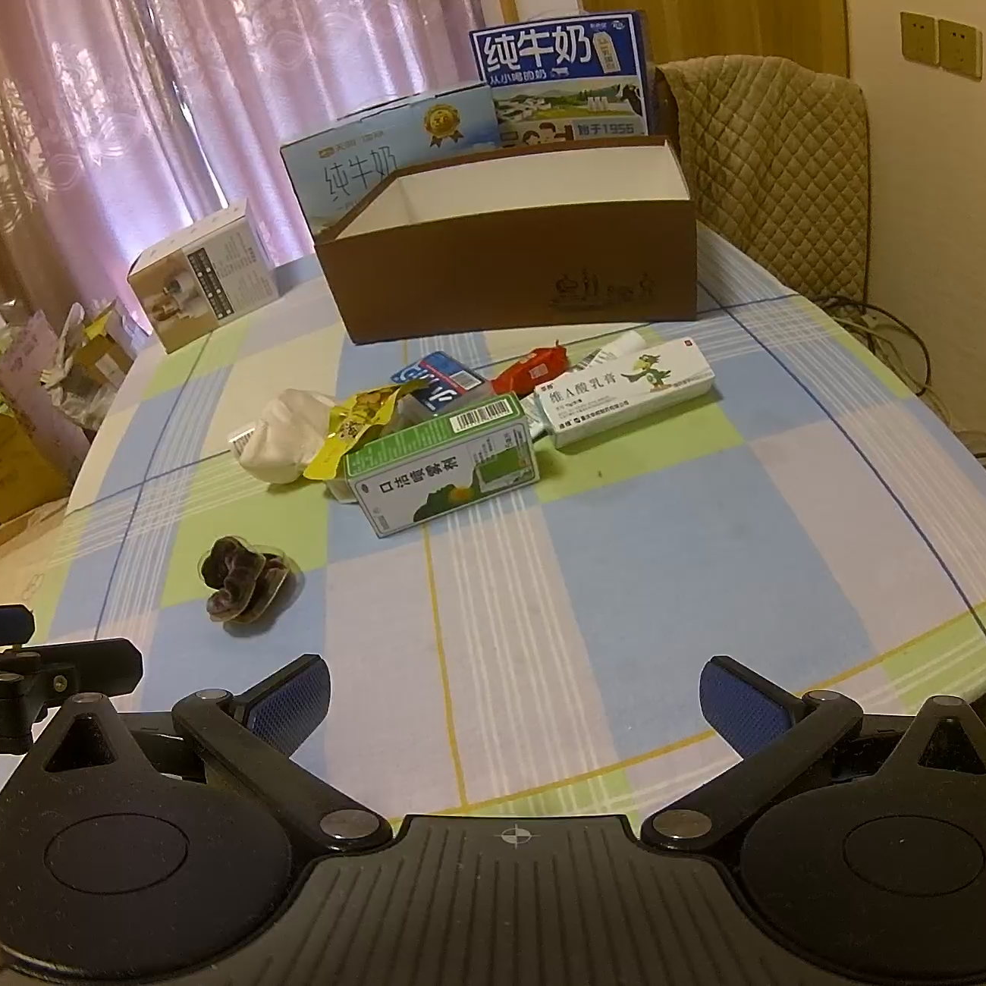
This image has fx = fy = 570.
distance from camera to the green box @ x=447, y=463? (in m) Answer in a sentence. The camera is separated from the green box @ x=447, y=463 by 0.343 meters.
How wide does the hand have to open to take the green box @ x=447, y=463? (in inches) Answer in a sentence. Measured across, the green box @ x=447, y=463 comes to 2.4 inches.
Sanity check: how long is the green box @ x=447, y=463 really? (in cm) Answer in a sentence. Along its longest axis, the green box @ x=447, y=463 measures 11.3 centimeters.
